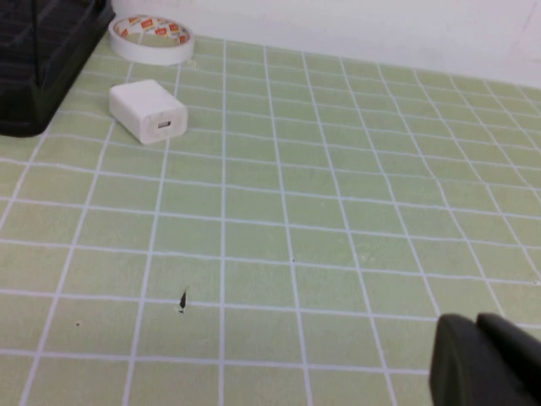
Q1. Is the breadth of the white charger cube smaller than 4.2 centimeters?
A1. no

Q2. Can you tell how far the white charger cube is from the camera? (in cm) Leave out the unit.
A2. 42.9

